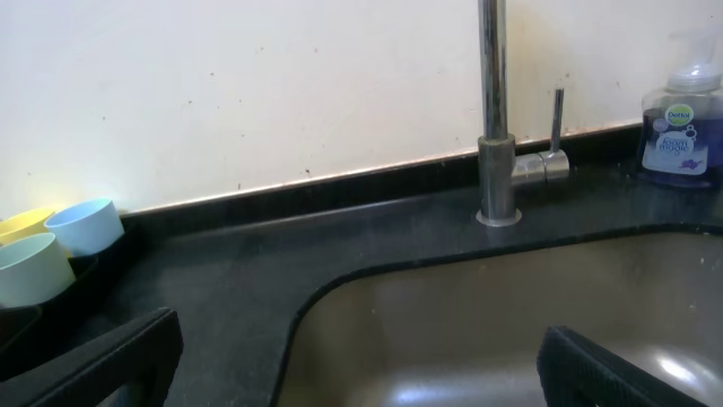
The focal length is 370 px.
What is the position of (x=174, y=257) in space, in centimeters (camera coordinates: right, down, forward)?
(-24.7, 6.7, 49.1)

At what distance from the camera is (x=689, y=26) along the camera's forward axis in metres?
0.421

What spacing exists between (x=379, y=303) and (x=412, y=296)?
0.120 feet

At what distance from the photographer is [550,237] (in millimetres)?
370

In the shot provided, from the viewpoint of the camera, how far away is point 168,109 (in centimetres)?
48.3

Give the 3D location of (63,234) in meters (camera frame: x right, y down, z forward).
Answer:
(-0.365, 0.034, 0.452)

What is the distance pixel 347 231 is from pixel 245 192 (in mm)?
165

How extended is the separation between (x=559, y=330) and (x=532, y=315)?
0.347 metres

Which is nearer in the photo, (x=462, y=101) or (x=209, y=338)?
(x=209, y=338)

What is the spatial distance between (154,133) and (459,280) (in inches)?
17.12

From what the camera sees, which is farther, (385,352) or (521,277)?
(385,352)

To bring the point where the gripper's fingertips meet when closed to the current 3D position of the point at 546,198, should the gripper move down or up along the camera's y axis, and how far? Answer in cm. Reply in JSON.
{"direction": "up", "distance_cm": 4.5}

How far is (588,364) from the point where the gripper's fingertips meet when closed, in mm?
52

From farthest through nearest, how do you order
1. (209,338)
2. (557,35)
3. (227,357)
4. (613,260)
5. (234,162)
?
(234,162) → (557,35) → (613,260) → (209,338) → (227,357)

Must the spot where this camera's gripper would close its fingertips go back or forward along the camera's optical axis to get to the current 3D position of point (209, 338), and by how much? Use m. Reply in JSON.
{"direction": "forward", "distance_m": 0.241}

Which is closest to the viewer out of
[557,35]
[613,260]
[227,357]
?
[227,357]

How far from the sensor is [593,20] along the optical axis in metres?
0.422

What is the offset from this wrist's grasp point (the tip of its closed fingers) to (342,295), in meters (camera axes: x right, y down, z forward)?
(-0.018, 0.056, 0.280)

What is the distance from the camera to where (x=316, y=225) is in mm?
488

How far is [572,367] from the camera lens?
8.5 cm

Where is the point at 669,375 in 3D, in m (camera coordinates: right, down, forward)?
(0.322, 0.175, 0.382)

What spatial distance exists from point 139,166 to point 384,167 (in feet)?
1.131

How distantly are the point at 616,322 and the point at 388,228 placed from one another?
26.9 centimetres

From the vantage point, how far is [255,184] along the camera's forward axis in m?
0.524

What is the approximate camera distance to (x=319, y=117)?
1.575ft

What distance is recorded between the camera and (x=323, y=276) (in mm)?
386

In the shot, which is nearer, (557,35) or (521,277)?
(521,277)
